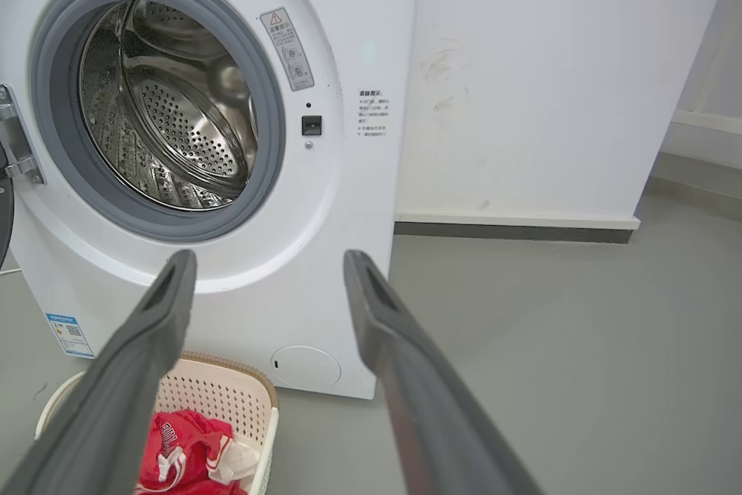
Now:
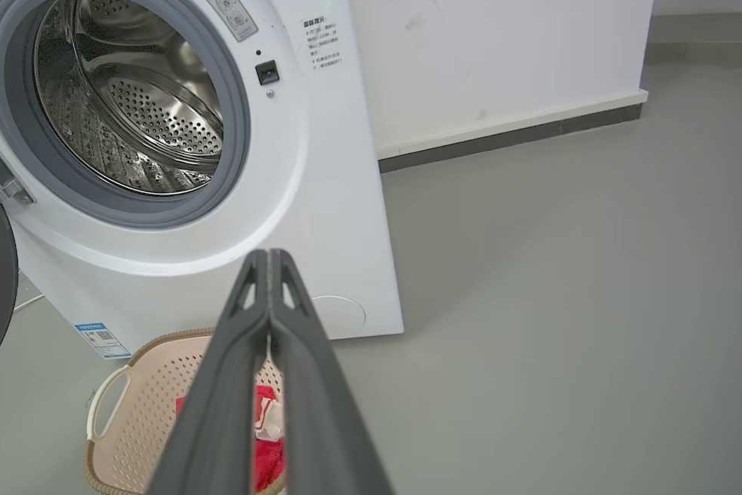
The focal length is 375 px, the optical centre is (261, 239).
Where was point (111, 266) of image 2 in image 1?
[102, 265]
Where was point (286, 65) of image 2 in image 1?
[332, 123]
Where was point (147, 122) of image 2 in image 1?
[170, 130]
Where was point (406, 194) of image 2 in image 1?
[399, 260]
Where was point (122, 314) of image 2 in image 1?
[99, 314]
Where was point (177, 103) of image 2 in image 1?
[203, 119]
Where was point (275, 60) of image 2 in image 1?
[322, 116]
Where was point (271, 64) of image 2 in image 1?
[318, 118]
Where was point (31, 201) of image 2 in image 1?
[41, 181]
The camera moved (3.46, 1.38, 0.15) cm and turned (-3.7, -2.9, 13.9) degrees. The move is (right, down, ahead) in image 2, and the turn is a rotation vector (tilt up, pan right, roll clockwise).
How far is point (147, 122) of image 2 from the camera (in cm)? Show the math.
Match in image 1: (170, 130)
Lens distortion: small
With the camera's turn undone = (170, 130) rotated by (3.7, 2.9, -13.9) degrees = (162, 128)
Disparity in x = 162 - 147 = 15 px
Pixels from centre = 162 - 261 = -99 px
Depth = (focal length * move right - pixels from centre * move ahead) / disparity = (375 * 3.46 - (-99) * 0.15) / 15 = (1297.5 - (-14.85)) / 15 = 1312.35 / 15 = 87.5 cm
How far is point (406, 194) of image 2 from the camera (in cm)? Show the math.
Match in image 1: (399, 260)
Lens distortion: small
With the camera's turn undone = (399, 260) rotated by (3.7, 2.9, -13.9) degrees = (419, 199)
Disparity in x = 419 - 406 = 13 px
Pixels from centre = 419 - 261 = 158 px
Depth = (focal length * move right - pixels from centre * move ahead) / disparity = (375 * 3.46 - 158 * 0.15) / 13 = (1297.5 - 23.7) / 13 = 1273.8 / 13 = 98.0 cm
